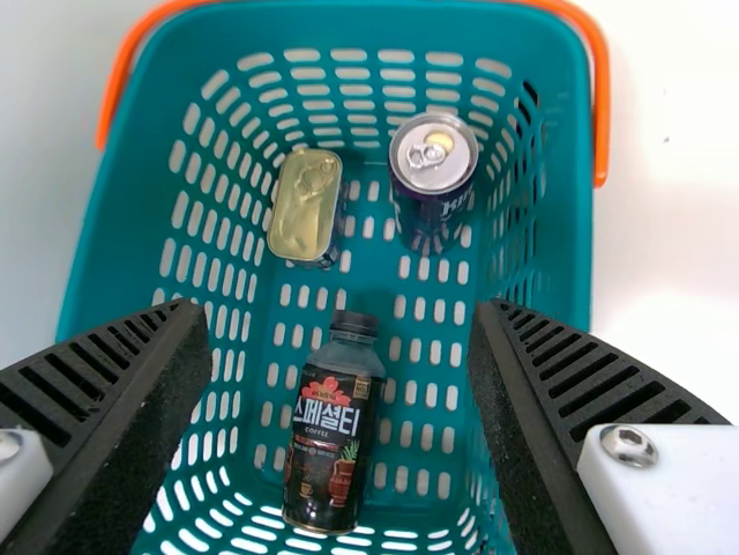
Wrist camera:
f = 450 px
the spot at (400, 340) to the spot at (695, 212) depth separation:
5.7 inches
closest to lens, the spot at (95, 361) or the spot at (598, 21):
the spot at (95, 361)
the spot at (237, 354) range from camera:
15.3 inches
